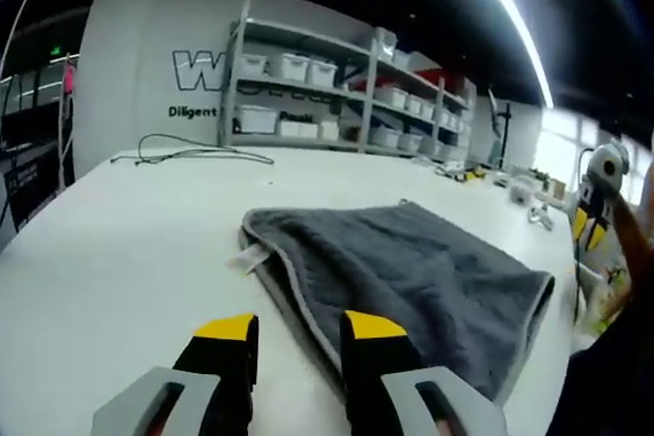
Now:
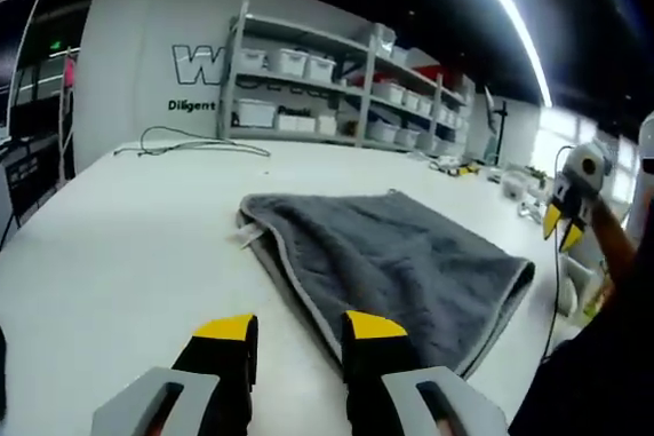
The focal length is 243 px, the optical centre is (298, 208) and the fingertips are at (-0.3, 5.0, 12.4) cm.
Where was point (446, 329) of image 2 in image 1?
[477, 361]
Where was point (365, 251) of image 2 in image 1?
[383, 274]
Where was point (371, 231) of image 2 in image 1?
[387, 250]
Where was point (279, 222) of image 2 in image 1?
[286, 242]
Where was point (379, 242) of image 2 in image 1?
[396, 262]
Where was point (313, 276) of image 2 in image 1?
[329, 309]
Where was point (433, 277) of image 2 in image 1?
[461, 303]
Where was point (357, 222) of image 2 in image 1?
[371, 239]
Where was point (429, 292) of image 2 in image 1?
[459, 323]
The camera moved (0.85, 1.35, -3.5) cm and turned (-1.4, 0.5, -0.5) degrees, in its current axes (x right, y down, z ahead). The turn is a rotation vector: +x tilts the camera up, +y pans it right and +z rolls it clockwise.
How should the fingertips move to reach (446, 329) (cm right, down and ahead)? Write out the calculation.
Match in image 1: (477, 361)
Lens distortion: too large to triangulate
Depth by eye ≈ 14.7 cm
Right of the camera ≈ 11.6 cm
Down from the camera ≈ 9.4 cm
From the fingertips = (right, down, depth) - fingertips = (11.6, 9.4, 14.7) - (-0.3, 5.0, 12.4) = (11.9, 4.4, 2.3) cm
Between the fingers? no
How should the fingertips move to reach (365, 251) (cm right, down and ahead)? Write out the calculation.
Match in image 1: (383, 274)
Lens distortion: too large to triangulate
Depth by eye ≈ 25.4 cm
Right of the camera ≈ 7.2 cm
Down from the camera ≈ 4.6 cm
From the fingertips = (right, down, depth) - fingertips = (7.2, 4.6, 25.4) - (-0.3, 5.0, 12.4) = (7.5, -0.4, 13.0) cm
Between the fingers? no
